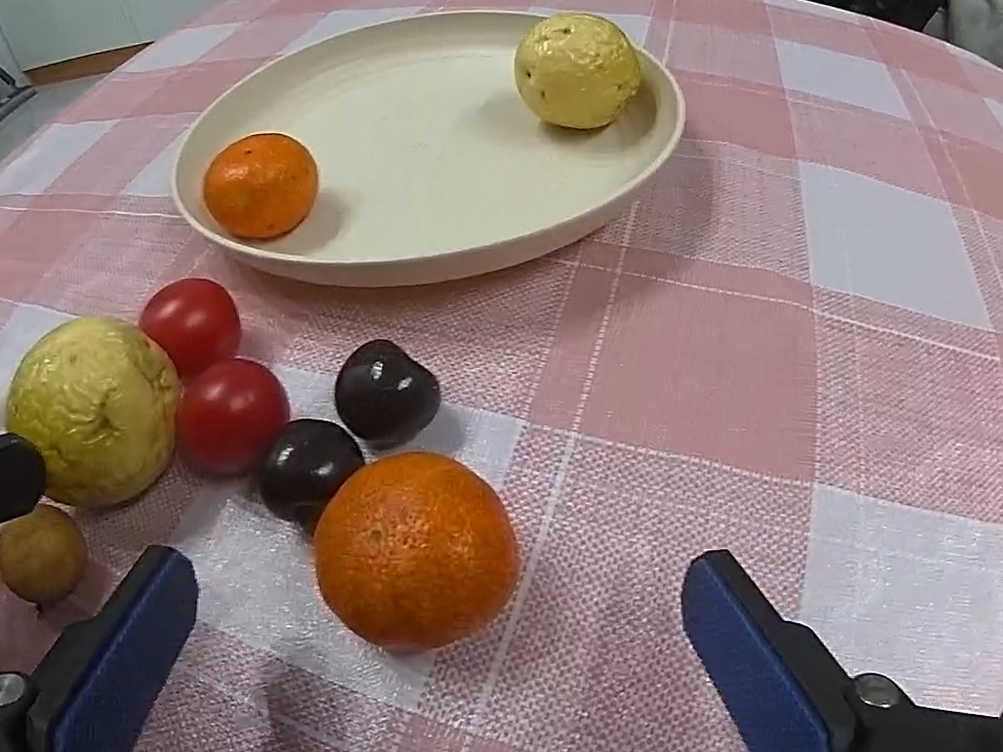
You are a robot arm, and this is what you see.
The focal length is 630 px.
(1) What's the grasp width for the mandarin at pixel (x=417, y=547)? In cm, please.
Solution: 3.8 centimetres
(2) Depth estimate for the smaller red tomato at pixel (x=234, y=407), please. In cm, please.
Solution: 14.2 centimetres
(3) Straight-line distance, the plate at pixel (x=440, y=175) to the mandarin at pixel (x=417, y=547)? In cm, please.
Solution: 16.2 centimetres
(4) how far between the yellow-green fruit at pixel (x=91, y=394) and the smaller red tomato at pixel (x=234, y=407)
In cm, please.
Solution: 3.5 centimetres
